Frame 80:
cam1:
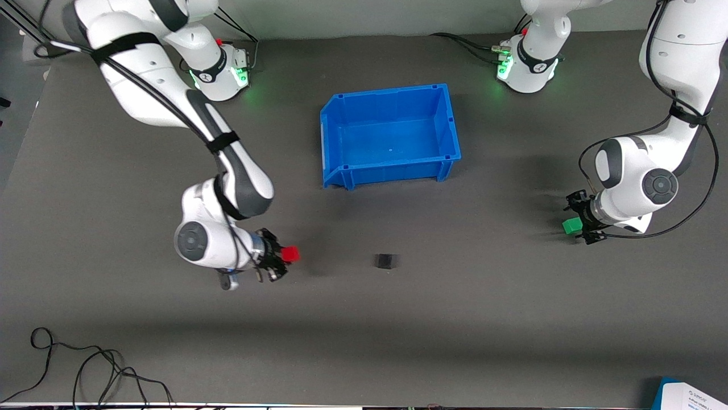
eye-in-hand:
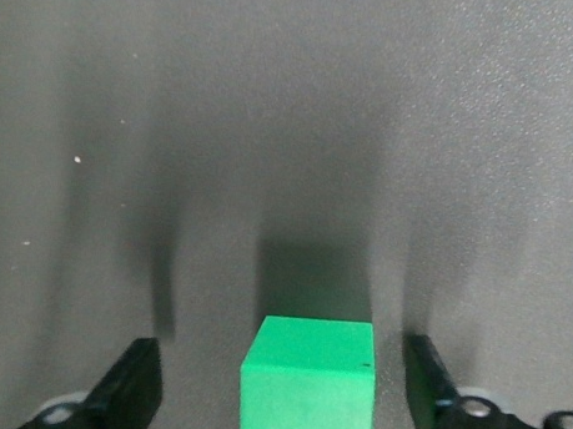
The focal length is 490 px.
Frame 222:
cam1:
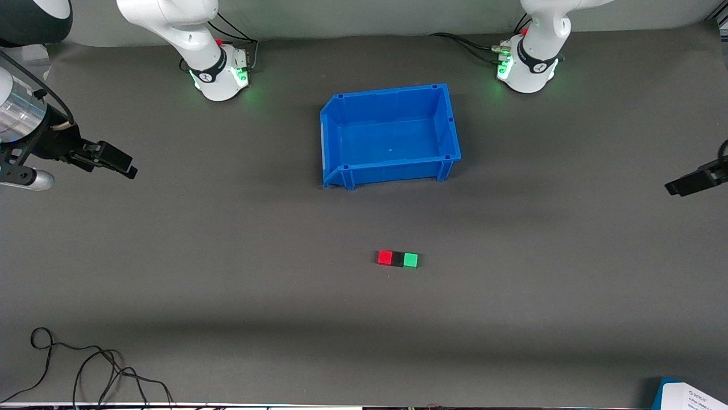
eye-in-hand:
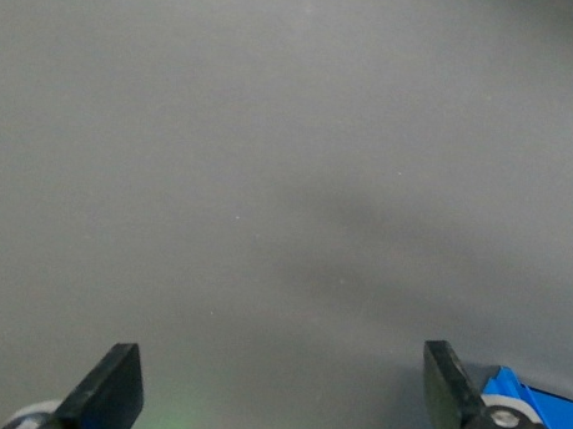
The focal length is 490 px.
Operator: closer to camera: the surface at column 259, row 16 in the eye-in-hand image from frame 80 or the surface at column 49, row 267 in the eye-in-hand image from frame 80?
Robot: surface at column 259, row 16 in the eye-in-hand image from frame 80
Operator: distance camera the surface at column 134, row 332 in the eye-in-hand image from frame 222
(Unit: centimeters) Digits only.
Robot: 70.1
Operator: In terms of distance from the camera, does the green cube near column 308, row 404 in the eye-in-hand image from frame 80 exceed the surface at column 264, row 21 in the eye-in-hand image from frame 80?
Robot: No.
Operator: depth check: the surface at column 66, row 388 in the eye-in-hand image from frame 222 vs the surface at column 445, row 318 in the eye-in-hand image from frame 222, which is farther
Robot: surface at column 66, row 388 in the eye-in-hand image from frame 222
